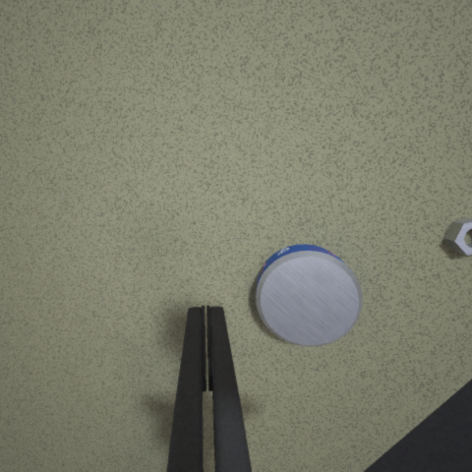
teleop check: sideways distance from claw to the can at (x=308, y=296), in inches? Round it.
3 in right.
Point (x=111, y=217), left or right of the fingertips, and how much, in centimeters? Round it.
10 cm left.
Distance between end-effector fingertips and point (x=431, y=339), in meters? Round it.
0.23 m.
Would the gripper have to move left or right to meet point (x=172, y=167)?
Left.
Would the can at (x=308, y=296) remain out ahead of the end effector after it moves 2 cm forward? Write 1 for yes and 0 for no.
1
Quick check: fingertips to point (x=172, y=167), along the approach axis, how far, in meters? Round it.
0.16 m.
